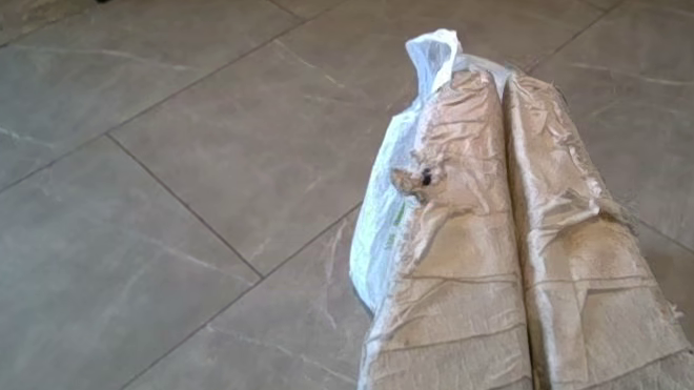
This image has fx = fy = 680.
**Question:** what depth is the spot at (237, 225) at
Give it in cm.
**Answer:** 100.4 centimetres

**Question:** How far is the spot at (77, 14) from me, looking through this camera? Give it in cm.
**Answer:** 142.0 centimetres

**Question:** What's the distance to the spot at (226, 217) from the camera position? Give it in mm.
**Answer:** 1019 millimetres

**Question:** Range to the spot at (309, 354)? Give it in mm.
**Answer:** 855 millimetres

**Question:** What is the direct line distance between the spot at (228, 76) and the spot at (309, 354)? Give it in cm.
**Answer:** 58.2 centimetres

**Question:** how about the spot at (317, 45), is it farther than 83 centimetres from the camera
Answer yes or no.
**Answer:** Yes

